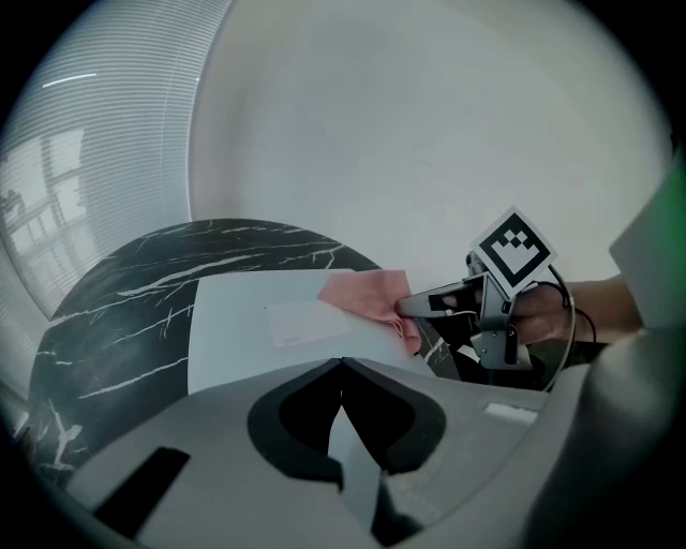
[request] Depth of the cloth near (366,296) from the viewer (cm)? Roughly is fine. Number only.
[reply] 22
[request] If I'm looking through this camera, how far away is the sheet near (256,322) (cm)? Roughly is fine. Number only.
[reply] 15
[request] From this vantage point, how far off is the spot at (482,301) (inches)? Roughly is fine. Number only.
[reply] 5
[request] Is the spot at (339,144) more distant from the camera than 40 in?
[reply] No.
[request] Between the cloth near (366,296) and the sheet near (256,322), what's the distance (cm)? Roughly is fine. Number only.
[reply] 14
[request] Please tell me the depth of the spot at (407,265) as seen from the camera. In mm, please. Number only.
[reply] 715
